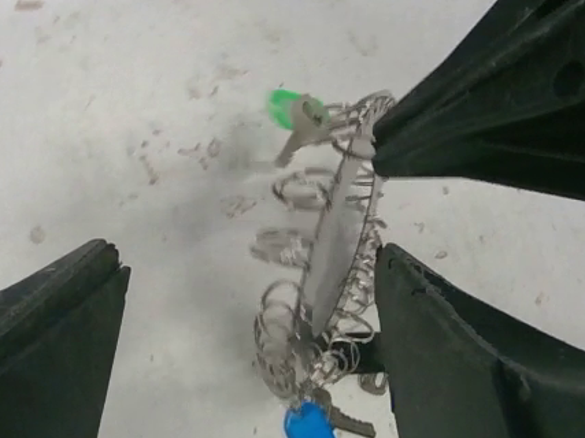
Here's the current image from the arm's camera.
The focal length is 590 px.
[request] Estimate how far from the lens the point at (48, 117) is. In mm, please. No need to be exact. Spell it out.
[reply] Two hundred sixty-five millimetres
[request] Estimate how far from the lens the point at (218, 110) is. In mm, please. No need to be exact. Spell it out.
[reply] Three hundred fifteen millimetres
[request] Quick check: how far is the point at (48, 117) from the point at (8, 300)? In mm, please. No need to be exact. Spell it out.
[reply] One hundred eighty-six millimetres
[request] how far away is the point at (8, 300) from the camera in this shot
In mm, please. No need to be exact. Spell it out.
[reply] One hundred one millimetres
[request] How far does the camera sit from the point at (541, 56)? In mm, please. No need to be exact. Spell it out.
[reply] One hundred forty-two millimetres
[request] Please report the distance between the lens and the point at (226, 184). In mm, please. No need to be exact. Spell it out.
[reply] Three hundred nine millimetres
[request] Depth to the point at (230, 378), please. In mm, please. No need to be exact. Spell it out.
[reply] Two hundred ninety millimetres
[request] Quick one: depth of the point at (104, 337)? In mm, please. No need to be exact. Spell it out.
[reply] One hundred thirty-two millimetres
